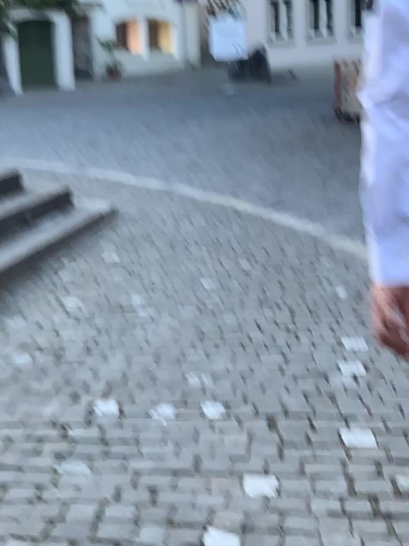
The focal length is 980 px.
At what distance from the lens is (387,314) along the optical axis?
4.86ft

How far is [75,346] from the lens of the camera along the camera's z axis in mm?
4119

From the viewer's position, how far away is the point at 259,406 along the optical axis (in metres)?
3.43

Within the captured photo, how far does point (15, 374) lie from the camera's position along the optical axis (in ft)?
12.5

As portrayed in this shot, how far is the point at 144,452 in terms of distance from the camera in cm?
308

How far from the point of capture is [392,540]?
2.55 meters

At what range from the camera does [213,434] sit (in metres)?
3.21

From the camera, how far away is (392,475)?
2.90 metres
